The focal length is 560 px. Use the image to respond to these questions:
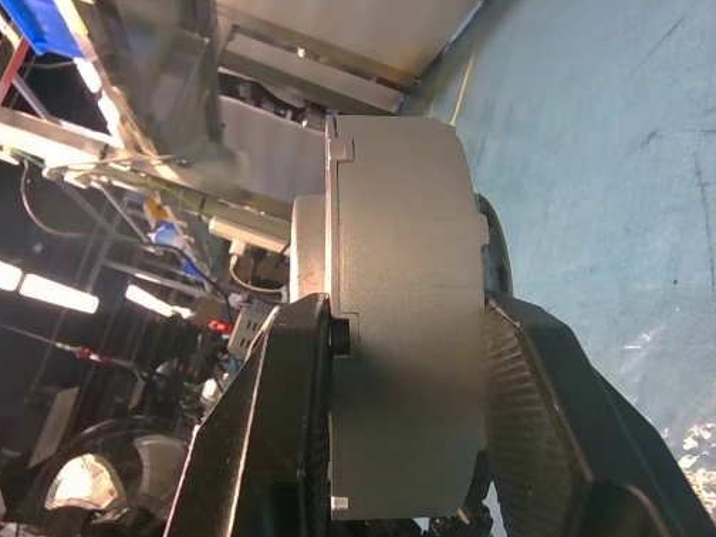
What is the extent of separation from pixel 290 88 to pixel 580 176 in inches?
31.27

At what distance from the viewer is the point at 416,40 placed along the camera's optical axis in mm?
873

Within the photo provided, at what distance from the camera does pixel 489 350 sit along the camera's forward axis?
90 mm

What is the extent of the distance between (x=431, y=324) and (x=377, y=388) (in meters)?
0.014

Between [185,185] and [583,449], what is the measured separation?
92.5 cm

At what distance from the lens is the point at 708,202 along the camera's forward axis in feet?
0.737

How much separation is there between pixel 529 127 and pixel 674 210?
0.214 meters

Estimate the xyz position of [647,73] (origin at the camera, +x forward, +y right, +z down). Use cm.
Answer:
(29.5, 15.2, -10.3)

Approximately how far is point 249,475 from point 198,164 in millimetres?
921

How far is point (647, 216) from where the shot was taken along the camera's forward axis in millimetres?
259

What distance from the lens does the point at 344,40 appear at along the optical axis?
35.96 inches

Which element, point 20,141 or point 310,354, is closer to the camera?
point 310,354

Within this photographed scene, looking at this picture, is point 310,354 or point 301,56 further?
point 301,56

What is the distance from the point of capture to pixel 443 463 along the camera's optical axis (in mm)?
100

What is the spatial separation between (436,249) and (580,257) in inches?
9.27

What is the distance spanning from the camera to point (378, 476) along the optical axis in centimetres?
10.0

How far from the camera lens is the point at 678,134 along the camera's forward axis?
0.834 ft

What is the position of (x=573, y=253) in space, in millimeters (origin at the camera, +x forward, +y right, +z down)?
(314, 119, -8)

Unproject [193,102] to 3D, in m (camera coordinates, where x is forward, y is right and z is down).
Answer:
(0.916, -0.276, -0.277)

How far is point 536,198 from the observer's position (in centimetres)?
38.4

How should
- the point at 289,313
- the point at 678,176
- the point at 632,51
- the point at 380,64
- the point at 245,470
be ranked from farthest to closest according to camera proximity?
the point at 380,64, the point at 632,51, the point at 678,176, the point at 289,313, the point at 245,470

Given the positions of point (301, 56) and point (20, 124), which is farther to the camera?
point (301, 56)

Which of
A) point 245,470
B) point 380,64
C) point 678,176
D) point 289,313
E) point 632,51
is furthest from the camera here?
point 380,64
